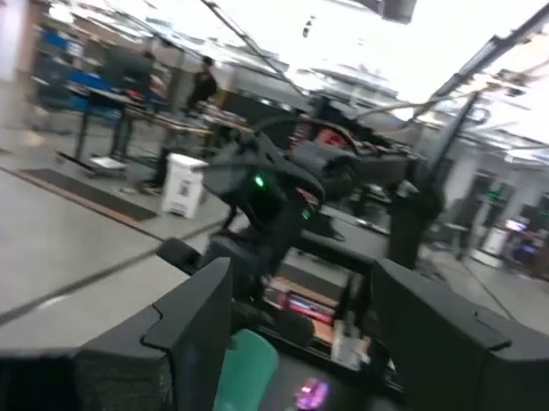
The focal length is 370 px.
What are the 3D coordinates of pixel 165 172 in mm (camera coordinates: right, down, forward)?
(-1290, -384, 4351)

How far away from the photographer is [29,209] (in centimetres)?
287.4

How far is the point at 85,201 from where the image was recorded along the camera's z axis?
338.4 centimetres

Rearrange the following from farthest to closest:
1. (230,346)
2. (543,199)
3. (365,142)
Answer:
(543,199), (365,142), (230,346)

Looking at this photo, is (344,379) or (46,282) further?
(46,282)

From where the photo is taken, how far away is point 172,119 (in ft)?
15.982

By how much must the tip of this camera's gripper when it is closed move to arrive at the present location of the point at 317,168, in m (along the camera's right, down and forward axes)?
(0.037, -0.060, 0.292)

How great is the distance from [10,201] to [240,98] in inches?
128.12

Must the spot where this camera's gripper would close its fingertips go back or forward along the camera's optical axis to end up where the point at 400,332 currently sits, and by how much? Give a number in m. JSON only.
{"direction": "back", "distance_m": 0.023}

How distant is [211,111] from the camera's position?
17.526 feet

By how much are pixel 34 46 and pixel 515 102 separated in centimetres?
639.8

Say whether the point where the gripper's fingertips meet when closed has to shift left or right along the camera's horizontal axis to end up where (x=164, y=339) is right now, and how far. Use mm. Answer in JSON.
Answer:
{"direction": "left", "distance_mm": 27}

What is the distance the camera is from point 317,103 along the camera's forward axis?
1122mm

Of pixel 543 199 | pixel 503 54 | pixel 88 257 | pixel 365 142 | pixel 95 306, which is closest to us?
pixel 365 142

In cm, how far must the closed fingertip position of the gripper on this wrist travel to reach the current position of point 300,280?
320.9

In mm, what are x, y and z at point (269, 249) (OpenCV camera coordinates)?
(-5, 44, 371)

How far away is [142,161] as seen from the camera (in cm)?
481.5

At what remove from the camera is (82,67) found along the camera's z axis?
5027mm

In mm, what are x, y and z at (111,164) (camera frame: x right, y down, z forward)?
(-1935, -481, 4356)

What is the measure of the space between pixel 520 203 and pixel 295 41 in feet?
12.185

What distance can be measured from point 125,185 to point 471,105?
3968mm

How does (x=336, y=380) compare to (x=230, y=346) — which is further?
(x=336, y=380)

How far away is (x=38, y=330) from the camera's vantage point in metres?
1.709

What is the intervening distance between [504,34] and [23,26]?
5650 millimetres

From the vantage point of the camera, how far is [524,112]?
472.0 centimetres

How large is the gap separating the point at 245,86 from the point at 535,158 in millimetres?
3971
